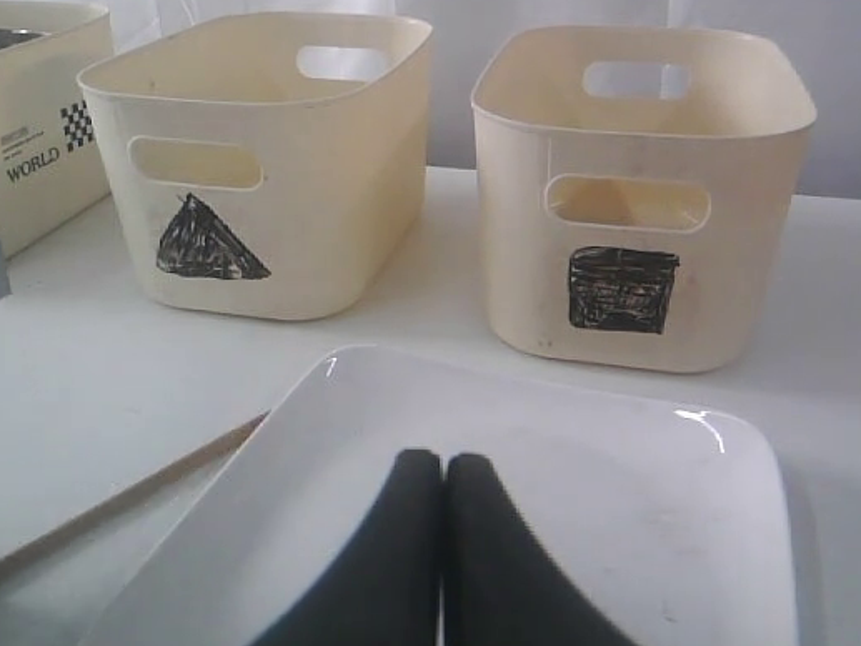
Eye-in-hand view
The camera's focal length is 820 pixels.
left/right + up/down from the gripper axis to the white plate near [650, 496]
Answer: Right: 9.5 centimetres; down: 14.2 centimetres
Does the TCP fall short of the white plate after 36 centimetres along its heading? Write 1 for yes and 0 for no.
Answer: 0
